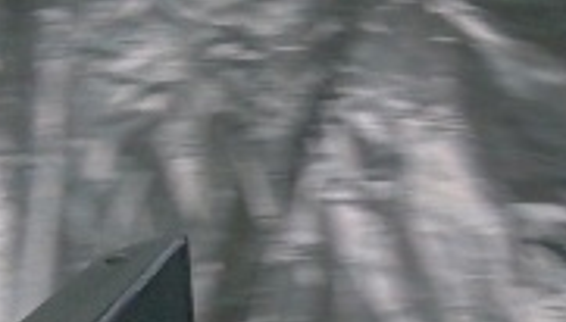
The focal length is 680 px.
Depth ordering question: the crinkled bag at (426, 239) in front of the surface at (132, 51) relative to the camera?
Yep

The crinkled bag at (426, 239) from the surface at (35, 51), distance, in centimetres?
I get 10.2 centimetres.

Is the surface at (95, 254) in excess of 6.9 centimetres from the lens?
Yep

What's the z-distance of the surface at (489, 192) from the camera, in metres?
That's 0.139 metres.

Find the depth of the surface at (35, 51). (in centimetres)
Looks like 17.2 centimetres.

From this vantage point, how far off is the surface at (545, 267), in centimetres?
Somewhere near 13.0 centimetres.

